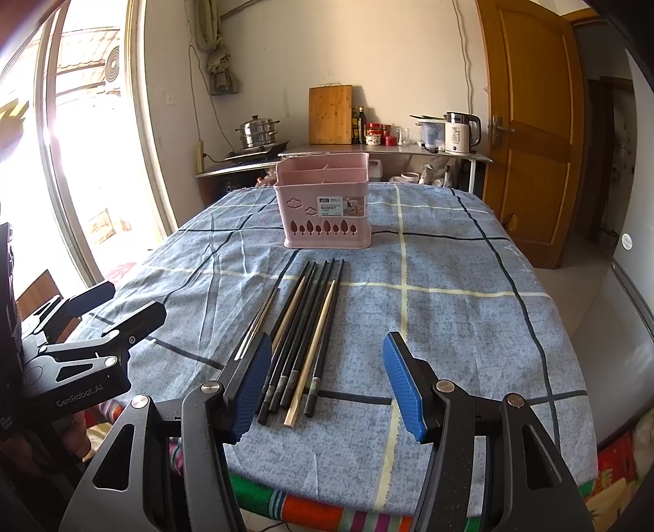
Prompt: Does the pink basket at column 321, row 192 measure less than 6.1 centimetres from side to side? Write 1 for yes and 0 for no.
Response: 0

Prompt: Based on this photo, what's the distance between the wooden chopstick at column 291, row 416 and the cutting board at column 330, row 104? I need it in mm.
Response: ~1802 millimetres

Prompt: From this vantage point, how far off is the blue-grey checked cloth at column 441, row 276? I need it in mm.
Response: ~318 millimetres

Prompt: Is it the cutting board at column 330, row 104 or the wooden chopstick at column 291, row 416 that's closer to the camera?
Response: the wooden chopstick

